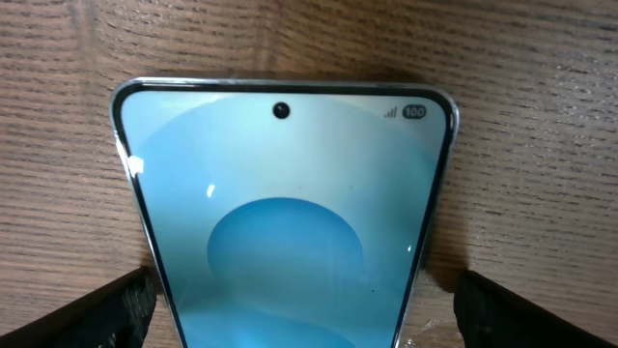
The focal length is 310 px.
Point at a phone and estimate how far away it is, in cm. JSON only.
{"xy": [286, 169], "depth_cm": 7.2}
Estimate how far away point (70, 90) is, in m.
0.069
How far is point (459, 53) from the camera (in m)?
0.065
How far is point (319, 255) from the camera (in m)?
0.084
